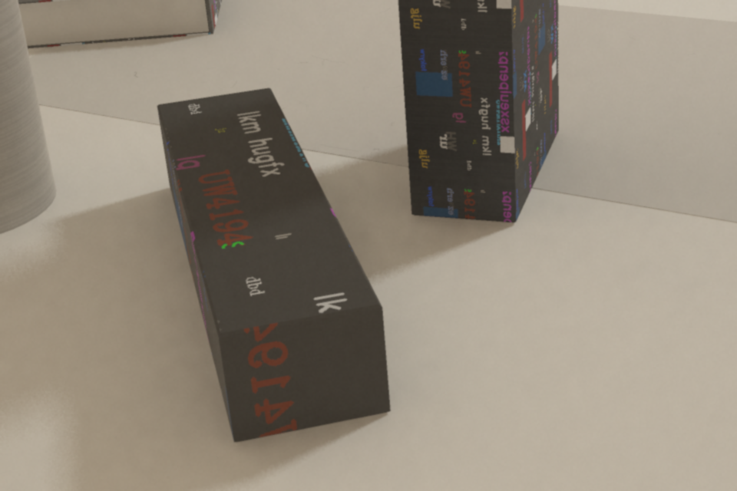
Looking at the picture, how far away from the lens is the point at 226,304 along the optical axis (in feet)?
1.19

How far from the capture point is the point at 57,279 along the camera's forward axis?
18.14 inches

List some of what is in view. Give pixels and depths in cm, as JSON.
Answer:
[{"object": "box", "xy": [272, 270], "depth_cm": 37.8}]

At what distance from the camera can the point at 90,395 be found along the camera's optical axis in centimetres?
39.2

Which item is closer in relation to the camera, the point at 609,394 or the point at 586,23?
the point at 609,394

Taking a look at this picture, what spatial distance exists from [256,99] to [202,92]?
122 millimetres

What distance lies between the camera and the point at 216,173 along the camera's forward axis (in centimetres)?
44.4

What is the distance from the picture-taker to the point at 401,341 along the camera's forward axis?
40.7 cm

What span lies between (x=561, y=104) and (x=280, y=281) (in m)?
0.24

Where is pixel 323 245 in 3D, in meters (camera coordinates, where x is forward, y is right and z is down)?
(0.390, -0.014, 0.000)

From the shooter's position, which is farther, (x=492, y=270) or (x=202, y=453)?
(x=492, y=270)

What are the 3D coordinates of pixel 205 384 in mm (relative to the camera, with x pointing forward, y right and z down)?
(393, -50, 42)

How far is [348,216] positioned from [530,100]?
0.266 ft

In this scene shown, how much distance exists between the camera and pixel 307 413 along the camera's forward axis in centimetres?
36.5

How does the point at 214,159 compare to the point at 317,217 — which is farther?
the point at 214,159

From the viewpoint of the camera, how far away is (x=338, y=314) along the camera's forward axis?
13.93 inches

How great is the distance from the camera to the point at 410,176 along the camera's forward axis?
477 millimetres
